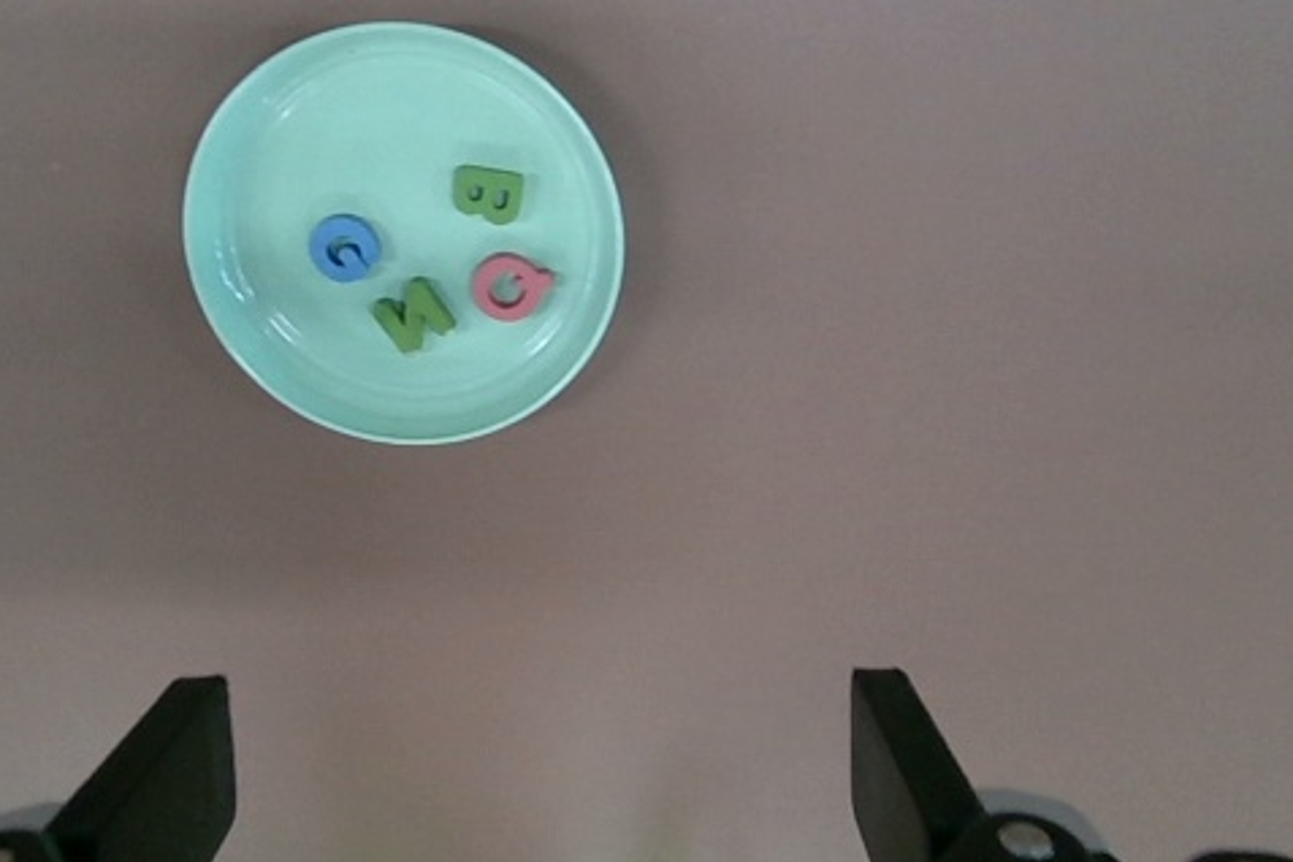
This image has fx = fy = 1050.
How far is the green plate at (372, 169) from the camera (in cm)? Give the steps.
True span ≈ 19.6 cm
Edges: (185, 234), (622, 234)
Span in the image = 622 - 185 = 437 px
Depth = focal length × true span / span in the image = 1050 × 19.6 / 437 = 47.1 cm
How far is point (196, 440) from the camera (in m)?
0.534
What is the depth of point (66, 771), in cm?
60.6
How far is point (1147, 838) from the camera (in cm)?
62.3
